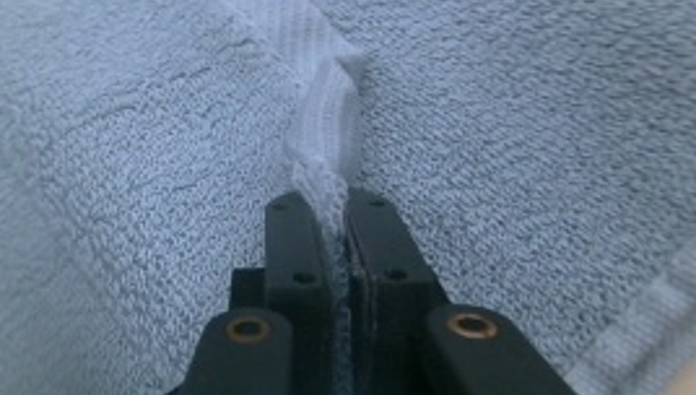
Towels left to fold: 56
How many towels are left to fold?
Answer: 56 towels
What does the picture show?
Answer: A black gripper is pinching part of a blue-grey terry cloth that fills most of the view.
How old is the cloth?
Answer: Can't tell from a photo.
Estimate the camera's range to point column 668, row 3. Answer in a sentence.
Answer: Point column 668, row 3 sits 131 millimetres from the camera.
For this image, determine the depth of the towel @ column 48, row 154. Answer in a sentence.
Answer: Relative to the camera, the towel @ column 48, row 154 sits at a depth of 137 millimetres.
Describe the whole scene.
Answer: A blue-grey, looped-texture cloth covers nearly all of the view, with a smoother woven hem running down toward the middle. Two black gripper fingers reach in from the bottom and hold the hem between them. A blurry pale beige patch shows at the lower right corner.
